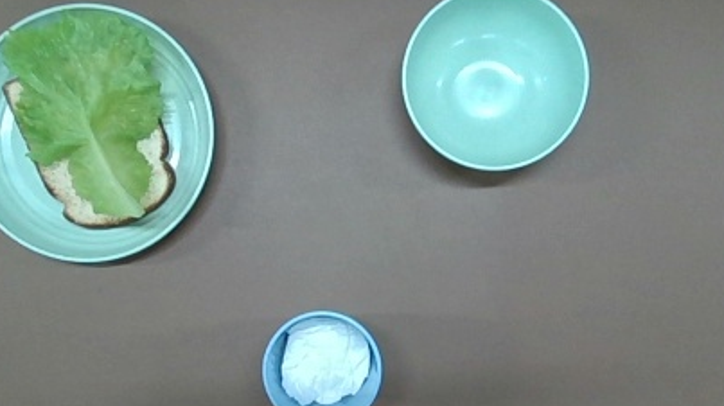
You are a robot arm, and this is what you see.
- the lettuce leaf located at (90, 105) camera depth: 0.525 meters.
- the lettuce leaf located at (90, 105) longest visible dimension: 0.162 meters.
- the plate located at (11, 194) distance from the lettuce leaf located at (90, 105): 0.100 meters.
- camera-to-plate located at (11, 194) distance: 0.549 meters.
- gripper opening for the lettuce leaf located at (90, 105): 0.111 meters.
